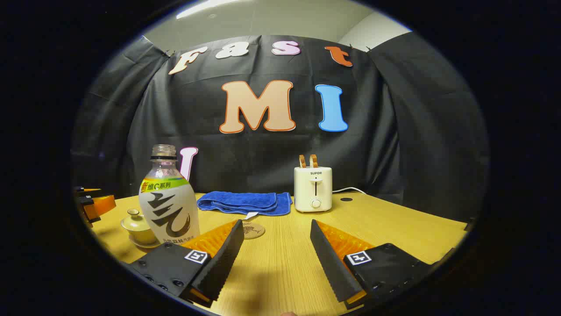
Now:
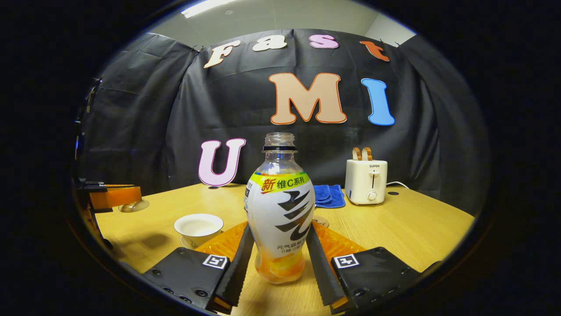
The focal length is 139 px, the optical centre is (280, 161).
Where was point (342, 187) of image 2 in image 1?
[291, 194]
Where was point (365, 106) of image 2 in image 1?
[316, 113]
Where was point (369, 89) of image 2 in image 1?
[322, 95]
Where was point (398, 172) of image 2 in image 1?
[352, 178]
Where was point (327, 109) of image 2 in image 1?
[275, 117]
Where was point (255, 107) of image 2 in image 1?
[207, 115]
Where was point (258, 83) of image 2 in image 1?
[212, 91]
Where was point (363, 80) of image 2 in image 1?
[317, 87]
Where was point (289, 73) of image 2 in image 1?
[242, 82]
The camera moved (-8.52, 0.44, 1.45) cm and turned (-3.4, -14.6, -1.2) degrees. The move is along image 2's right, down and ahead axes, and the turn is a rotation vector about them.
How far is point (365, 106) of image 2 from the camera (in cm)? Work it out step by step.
In image 1: (316, 113)
Lens distortion: too large to triangulate
Depth by eye ≈ 61.0 cm
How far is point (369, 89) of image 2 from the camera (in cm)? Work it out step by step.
In image 1: (322, 95)
Lens distortion: too large to triangulate
Depth by eye ≈ 58.2 cm
